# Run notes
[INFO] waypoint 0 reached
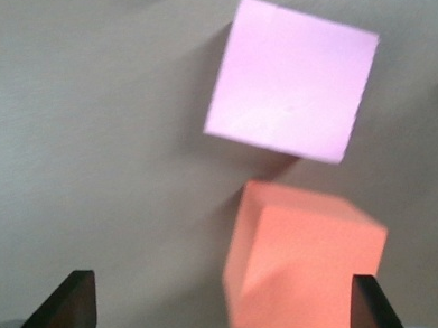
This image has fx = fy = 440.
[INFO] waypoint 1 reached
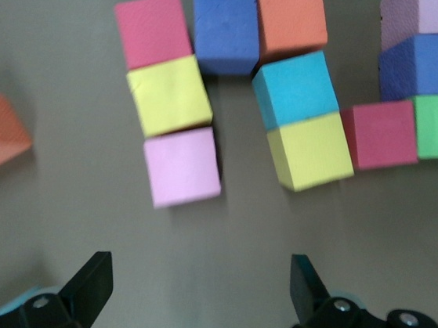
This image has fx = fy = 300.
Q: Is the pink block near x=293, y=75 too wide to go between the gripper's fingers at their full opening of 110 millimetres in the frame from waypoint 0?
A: no
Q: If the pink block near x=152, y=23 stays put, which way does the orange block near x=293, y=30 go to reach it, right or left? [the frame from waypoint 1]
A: left
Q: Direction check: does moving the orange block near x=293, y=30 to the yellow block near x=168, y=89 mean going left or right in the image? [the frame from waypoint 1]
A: left
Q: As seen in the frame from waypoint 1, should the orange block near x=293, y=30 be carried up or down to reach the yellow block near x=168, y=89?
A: down
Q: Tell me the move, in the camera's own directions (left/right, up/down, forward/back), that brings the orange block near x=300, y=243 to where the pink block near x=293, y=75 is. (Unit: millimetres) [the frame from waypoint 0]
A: left: 4 millimetres, up: 75 millimetres and back: 7 millimetres
